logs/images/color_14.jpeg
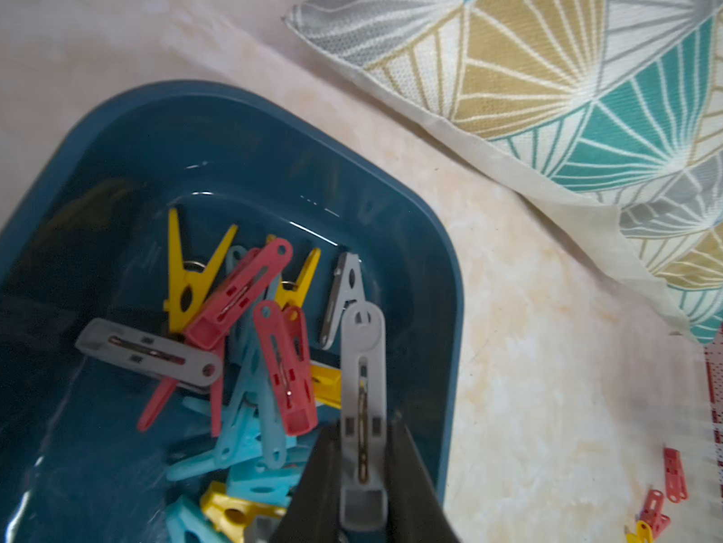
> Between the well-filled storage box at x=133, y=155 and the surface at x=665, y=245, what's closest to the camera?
the well-filled storage box at x=133, y=155
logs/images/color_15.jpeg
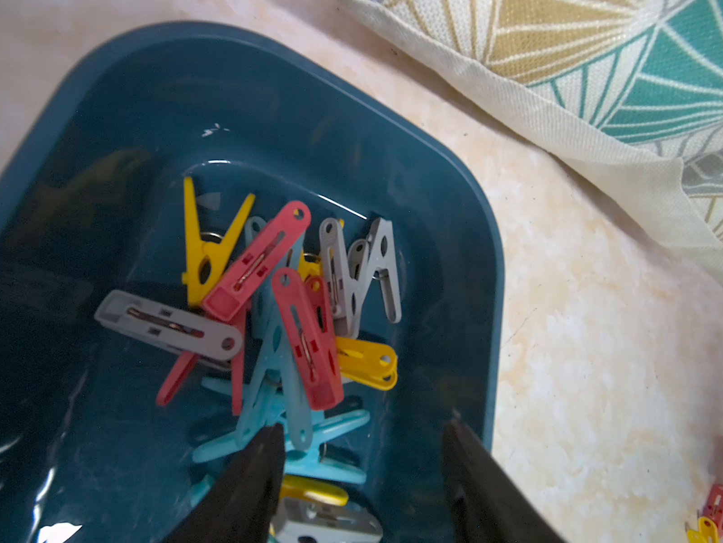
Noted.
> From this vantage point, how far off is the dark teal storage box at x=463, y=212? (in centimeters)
14.7 cm
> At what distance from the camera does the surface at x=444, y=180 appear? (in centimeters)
14.3 cm
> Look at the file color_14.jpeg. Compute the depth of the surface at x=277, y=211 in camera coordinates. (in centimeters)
17.4 cm
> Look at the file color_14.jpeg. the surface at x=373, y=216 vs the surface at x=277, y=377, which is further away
the surface at x=373, y=216
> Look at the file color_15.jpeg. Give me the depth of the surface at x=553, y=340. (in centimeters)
24.8 cm
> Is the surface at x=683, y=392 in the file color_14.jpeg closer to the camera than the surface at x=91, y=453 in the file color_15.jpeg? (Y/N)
N
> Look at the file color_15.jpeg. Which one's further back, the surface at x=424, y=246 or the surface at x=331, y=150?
the surface at x=424, y=246
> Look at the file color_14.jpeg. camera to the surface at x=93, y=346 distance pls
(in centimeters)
12.1 cm
